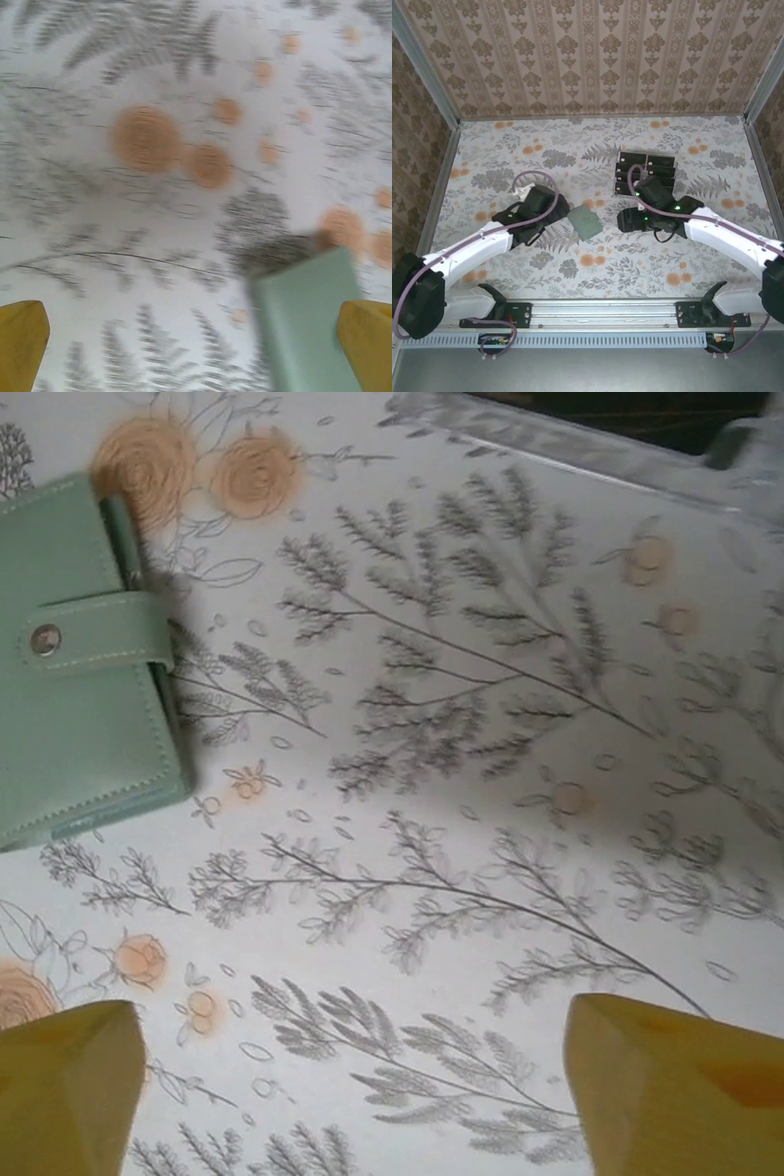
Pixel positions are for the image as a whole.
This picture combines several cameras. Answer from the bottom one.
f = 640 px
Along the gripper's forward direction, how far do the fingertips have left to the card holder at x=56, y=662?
12.3 centimetres
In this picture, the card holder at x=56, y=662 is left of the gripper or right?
Left
